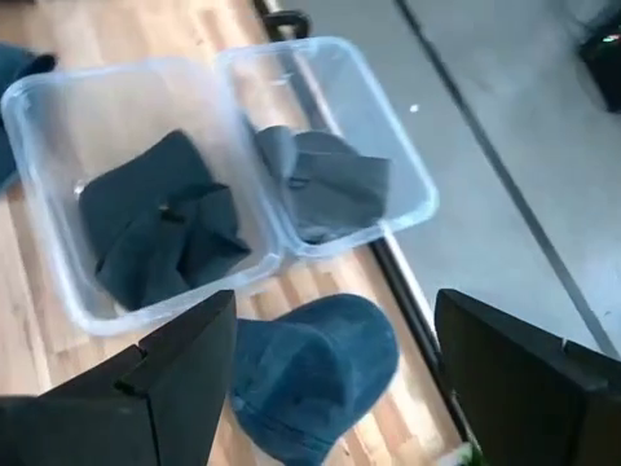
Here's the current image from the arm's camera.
Input: What's the distance to the spot at pixel column 472, row 82 from the camera position? Answer in a sentence.
Output: In this image, the depth of the spot at pixel column 472, row 82 is roughly 2.126 meters.
Input: Between the spot at pixel column 599, row 153 and the spot at pixel column 25, row 111, what's the distance? Answer in a sentence.
Output: The real-world distance between the spot at pixel column 599, row 153 and the spot at pixel column 25, row 111 is approximately 2.567 meters.
Input: Which one's nearer, the spot at pixel column 412, row 328 or the spot at pixel column 458, row 297? Answer in a sentence.
Output: Of the two, the spot at pixel column 412, row 328 and the spot at pixel column 458, row 297, the one nearest the camera is the spot at pixel column 458, row 297.
Input: I want to know how far the spot at pixel column 606, row 294 is from the camera. Answer in a sentence.
Output: The spot at pixel column 606, row 294 has a depth from the camera of 1.846 meters.
Input: Please report the distance between the lens and the spot at pixel column 599, row 153. Answer in a sentence.
Output: In this image, the depth of the spot at pixel column 599, row 153 is roughly 2.201 meters.
Input: So how far away from us is the spot at pixel column 308, row 227 in this picture? Answer in a sentence.
Output: From where the picture was taken, the spot at pixel column 308, row 227 is about 0.438 meters away.
Input: Along the viewing direction, how far away is the spot at pixel column 25, row 111? Answer in a sentence.
Output: Along the camera's viewing axis, the spot at pixel column 25, row 111 is 0.373 meters out.
